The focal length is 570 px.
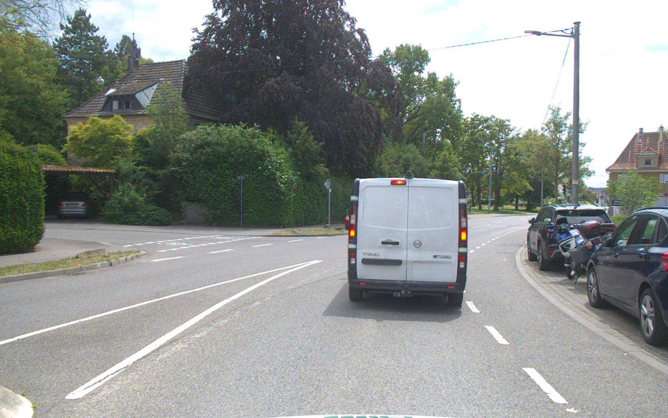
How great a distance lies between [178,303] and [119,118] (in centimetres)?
2816

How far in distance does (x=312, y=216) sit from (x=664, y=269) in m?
31.1

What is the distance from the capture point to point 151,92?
40.9 metres

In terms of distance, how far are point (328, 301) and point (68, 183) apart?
30.9 meters

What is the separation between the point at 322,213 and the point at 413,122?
3178cm

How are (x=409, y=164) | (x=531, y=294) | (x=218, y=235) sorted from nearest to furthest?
(x=531, y=294)
(x=218, y=235)
(x=409, y=164)

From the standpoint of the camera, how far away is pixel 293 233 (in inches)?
1114

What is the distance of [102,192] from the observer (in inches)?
1360

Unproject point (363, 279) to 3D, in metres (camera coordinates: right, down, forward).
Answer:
(0.44, 0.99, 8.36)

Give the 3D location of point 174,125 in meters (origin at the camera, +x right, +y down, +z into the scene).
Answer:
(-9.84, -4.91, 35.02)

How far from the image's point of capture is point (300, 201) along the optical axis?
35.2 metres

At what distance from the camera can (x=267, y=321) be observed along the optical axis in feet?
24.5

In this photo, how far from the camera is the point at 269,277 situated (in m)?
11.6

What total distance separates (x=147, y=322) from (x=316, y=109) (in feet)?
109

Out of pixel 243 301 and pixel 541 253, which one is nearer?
pixel 243 301

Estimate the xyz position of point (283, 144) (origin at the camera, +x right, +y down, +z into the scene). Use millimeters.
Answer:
(-3243, -3978, 36455)

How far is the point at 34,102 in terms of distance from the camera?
55.6 meters

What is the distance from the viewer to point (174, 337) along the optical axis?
639cm

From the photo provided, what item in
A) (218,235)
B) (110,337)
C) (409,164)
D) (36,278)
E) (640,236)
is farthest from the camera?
(409,164)

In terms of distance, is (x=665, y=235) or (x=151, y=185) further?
(x=151, y=185)

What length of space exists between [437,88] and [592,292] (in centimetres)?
5623

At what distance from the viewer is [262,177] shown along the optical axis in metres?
32.8
